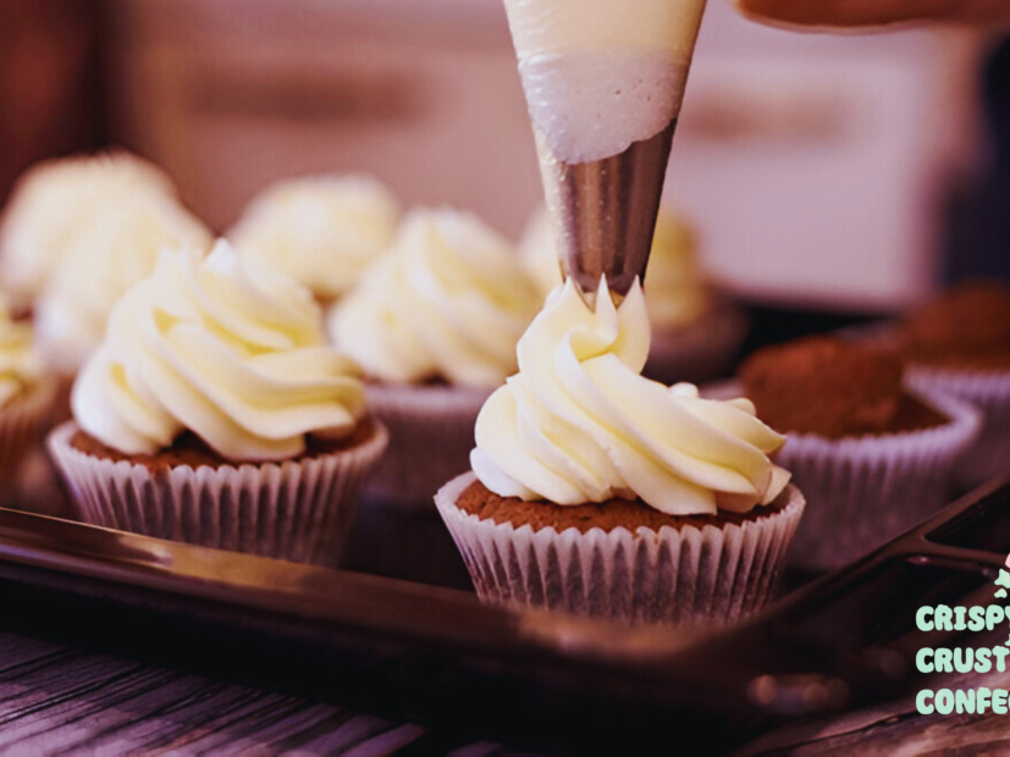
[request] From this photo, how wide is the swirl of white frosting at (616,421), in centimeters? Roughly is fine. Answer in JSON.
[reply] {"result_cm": 6}
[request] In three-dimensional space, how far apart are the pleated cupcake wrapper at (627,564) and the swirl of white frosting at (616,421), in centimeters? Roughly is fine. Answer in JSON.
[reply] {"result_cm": 3}
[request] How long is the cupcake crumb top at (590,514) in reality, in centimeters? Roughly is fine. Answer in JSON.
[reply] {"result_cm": 6}
